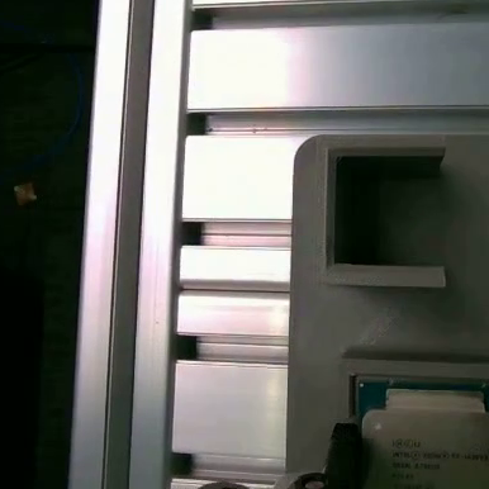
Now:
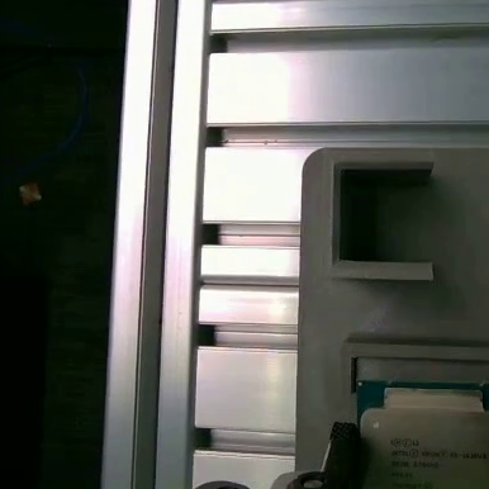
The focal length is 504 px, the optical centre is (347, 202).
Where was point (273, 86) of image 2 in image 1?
[261, 67]
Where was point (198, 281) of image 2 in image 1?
[177, 287]
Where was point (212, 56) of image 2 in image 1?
[194, 33]
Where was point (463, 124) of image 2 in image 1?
[476, 109]
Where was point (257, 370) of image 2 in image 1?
[244, 387]
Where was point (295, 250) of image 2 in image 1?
[286, 251]
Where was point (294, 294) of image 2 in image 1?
[285, 302]
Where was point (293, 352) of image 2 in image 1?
[283, 367]
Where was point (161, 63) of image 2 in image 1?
[137, 42]
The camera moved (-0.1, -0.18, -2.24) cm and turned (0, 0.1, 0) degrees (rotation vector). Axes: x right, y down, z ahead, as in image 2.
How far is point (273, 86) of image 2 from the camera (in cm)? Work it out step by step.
Match in image 1: (261, 67)
Lens distortion: small
Corrected for the turn = (261, 67) rotated by (0, -0.1, 0) degrees = (260, 67)
Disparity in y = 67 - 86 = -19 px
Pixels from centre = 67 - 202 = -135 px
Depth = (focal length * move down - pixels from centre * move ahead) / disparity = (504 * (-0.18) - (-135) * (-2.24)) / (-19) = (-90.72 - 302.4) / (-19) = -393.12 / (-19) = 20.7 cm
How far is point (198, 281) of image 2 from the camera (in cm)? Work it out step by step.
Match in image 1: (177, 287)
Lens distortion: small
Corrected for the turn = (177, 287) rotated by (0, -0.1, 0) degrees = (176, 287)
Disparity in x = 176 - 198 = -22 px
Pixels from centre = 176 - 347 = -171 px
Depth = (focal length * move right - pixels from centre * move ahead) / disparity = (504 * (-0.1) - (-171) * (-2.24)) / (-22) = (-50.4 - 383.04) / (-22) = -433.44 / (-22) = 19.7 cm
